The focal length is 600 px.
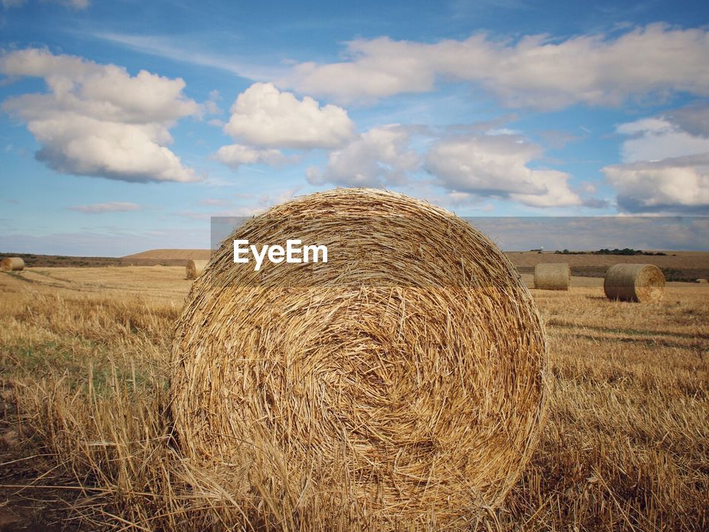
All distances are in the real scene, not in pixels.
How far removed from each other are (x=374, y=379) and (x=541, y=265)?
74.4 feet

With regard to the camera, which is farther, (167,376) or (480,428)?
(167,376)

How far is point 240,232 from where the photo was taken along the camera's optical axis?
13.3ft

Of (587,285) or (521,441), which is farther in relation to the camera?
(587,285)

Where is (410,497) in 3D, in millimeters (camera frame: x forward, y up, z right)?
(3665, -1408, 342)

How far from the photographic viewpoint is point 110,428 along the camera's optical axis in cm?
409

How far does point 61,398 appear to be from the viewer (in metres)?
4.51

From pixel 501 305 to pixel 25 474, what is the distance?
344 cm

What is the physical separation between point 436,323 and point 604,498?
1374 millimetres

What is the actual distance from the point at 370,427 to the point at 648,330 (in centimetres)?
960

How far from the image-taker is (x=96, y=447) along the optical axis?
4125 millimetres

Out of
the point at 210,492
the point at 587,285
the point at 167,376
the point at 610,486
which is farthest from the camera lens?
the point at 587,285

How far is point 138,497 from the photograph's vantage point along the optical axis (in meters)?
3.36

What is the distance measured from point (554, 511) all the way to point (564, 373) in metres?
3.57

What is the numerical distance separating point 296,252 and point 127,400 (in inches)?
63.7

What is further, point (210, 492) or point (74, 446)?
point (74, 446)

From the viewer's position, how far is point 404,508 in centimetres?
364

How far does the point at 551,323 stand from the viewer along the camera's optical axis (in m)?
12.8

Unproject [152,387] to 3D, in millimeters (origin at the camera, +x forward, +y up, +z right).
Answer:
(5108, -1035, -1722)

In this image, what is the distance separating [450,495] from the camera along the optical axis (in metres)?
3.72

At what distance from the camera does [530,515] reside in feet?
11.2

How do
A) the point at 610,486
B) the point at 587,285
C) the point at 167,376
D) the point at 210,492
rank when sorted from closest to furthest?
the point at 210,492 < the point at 610,486 < the point at 167,376 < the point at 587,285

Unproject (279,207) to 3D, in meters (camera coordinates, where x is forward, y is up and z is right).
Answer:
(4.03, 0.40, -0.51)
